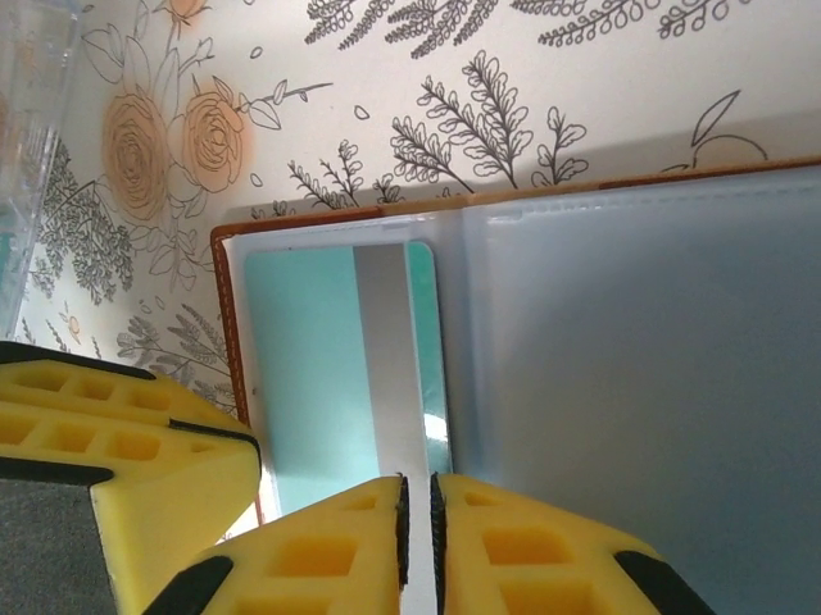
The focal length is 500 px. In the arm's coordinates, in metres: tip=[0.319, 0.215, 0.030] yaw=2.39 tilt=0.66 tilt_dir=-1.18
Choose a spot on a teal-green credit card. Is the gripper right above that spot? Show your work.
Teal-green credit card: at (343, 317)
Where the gripper would land: (451, 472)
Gap right in the image ≈ -0.026 m
Gap up in the image ≈ 0.031 m
Image right, in the arm's axes = (cos(yaw), sin(yaw)) = (cos(2.39), sin(2.39)) = (-0.731, 0.683)
Image up, in the arm's axes = (-sin(yaw), cos(yaw)) = (-0.683, -0.731)
Move = gap right * image right + gap up * image up = -0.026 * (-0.731, 0.683) + 0.031 * (-0.683, -0.731) = (-0.002, -0.040) m
Target = tip + move = (0.319, 0.215) + (-0.002, -0.040) = (0.317, 0.175) m
Length of the move = sqrt((-0.002)^2 + (-0.040)^2) = 0.040 m
Lined up (within 0.02 m)? 0.040 >= 0.02, so no
